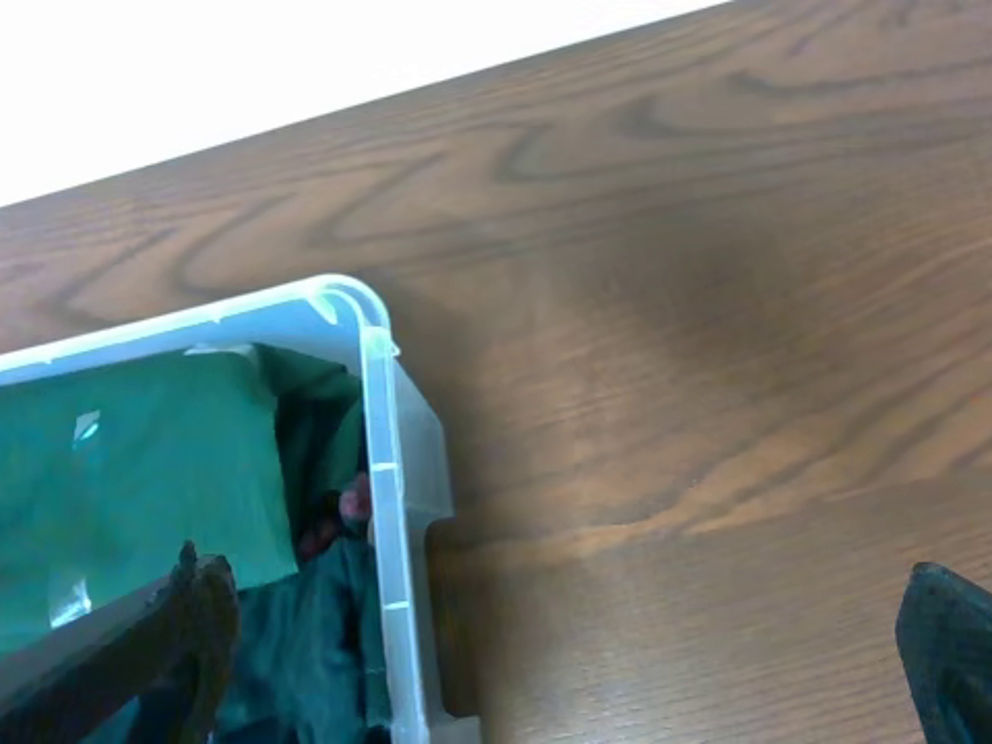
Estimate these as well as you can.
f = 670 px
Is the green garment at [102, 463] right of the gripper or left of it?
left
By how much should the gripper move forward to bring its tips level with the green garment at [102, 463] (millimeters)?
155
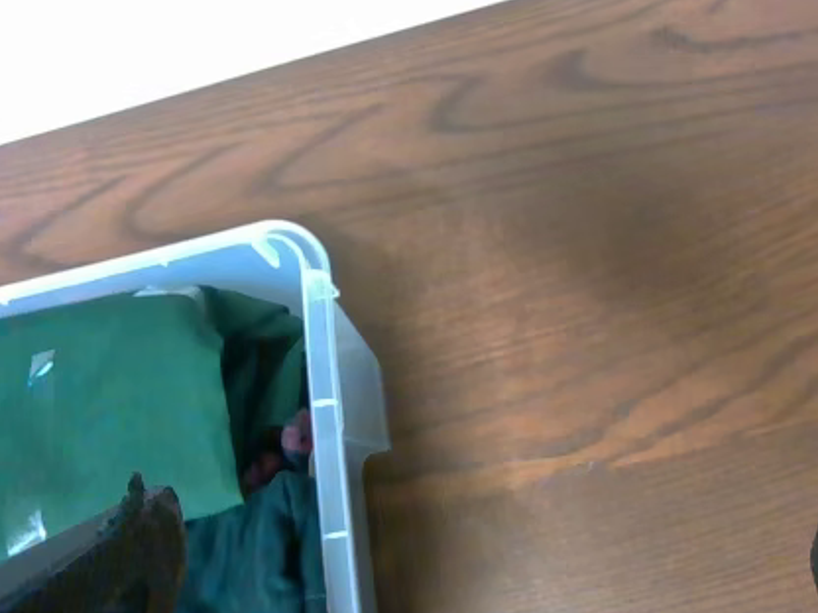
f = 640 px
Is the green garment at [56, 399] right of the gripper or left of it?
left
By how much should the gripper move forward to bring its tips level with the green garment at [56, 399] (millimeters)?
155
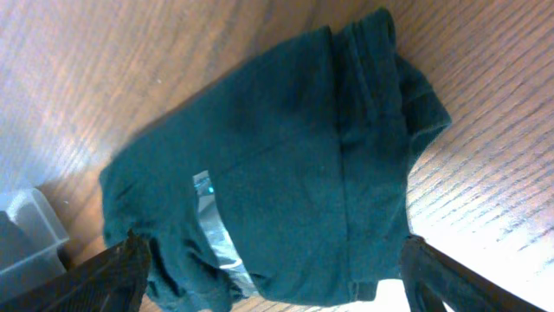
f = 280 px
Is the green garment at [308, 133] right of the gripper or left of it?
right
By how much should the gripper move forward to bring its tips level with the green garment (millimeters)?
49
